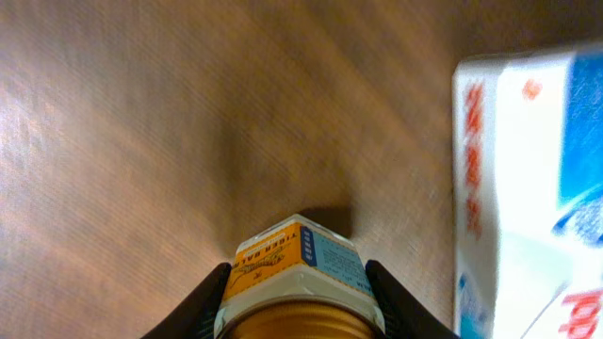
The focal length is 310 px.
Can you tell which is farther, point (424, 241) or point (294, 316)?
point (424, 241)

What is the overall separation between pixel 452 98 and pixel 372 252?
0.058 meters

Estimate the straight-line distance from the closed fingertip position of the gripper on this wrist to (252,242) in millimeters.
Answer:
19

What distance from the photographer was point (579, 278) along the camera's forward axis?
3.38 inches

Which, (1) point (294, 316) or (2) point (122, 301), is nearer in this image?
(1) point (294, 316)

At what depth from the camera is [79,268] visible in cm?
10.2

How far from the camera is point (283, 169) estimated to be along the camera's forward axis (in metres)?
0.098

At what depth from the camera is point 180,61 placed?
88mm

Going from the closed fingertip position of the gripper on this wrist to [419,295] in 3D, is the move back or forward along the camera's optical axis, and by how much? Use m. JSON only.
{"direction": "forward", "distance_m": 0.021}

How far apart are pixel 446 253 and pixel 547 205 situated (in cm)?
4.0

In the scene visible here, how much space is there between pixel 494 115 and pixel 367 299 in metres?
0.056

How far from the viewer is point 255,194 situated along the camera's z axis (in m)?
0.100

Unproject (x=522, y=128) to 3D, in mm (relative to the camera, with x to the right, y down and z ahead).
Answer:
(55, -10, 75)

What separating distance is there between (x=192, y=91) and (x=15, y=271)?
0.280 feet

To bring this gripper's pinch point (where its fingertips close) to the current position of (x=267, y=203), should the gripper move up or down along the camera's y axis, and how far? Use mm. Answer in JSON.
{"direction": "up", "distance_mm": 23}

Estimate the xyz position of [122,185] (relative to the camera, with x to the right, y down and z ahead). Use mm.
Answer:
(-57, 5, 96)

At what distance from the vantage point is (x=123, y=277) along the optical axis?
104 millimetres

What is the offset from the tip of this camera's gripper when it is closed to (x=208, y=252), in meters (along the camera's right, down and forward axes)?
(-0.031, -0.006, 0.009)

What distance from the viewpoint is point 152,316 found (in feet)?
0.358

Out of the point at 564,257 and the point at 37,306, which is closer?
the point at 564,257

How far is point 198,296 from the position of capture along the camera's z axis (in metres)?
0.072

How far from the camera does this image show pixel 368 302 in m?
0.076

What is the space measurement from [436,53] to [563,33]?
0.041 metres

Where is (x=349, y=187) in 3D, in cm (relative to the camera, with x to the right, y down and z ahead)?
(1.6, 0.6, 10.2)

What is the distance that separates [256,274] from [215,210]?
2.9 centimetres
